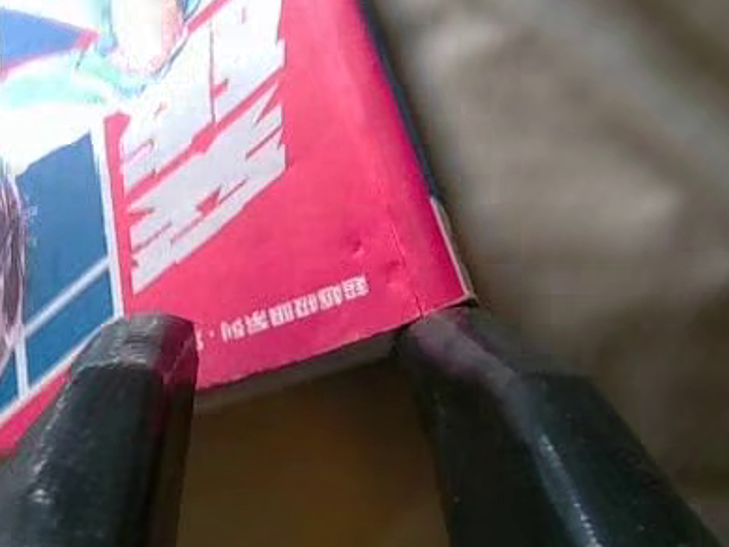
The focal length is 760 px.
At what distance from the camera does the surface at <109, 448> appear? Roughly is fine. Estimated at 0.06 m.
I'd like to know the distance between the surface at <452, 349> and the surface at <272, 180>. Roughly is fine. It's about 0.05 m.
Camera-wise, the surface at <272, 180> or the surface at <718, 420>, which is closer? Should be the surface at <718, 420>.
